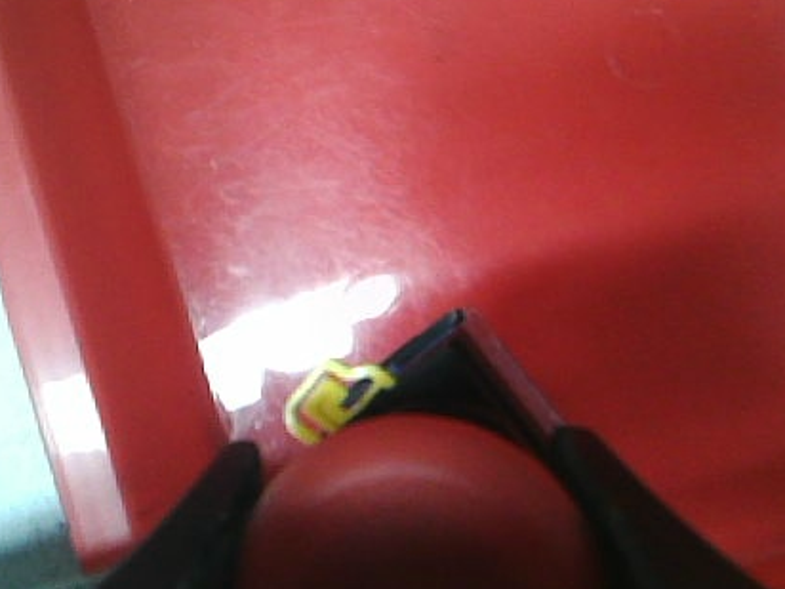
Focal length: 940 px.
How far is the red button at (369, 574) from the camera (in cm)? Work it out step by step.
Actual size ≈ 3.4 cm
Edge pixels: (242, 574), (599, 574)
Size in pixels = 599 - 242 = 357 px
Depth = focal length * actual size / size in pixels = 940 * 3.4 / 357 = 9.0 cm
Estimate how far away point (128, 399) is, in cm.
19.0
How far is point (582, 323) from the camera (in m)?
0.20
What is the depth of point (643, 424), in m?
0.20
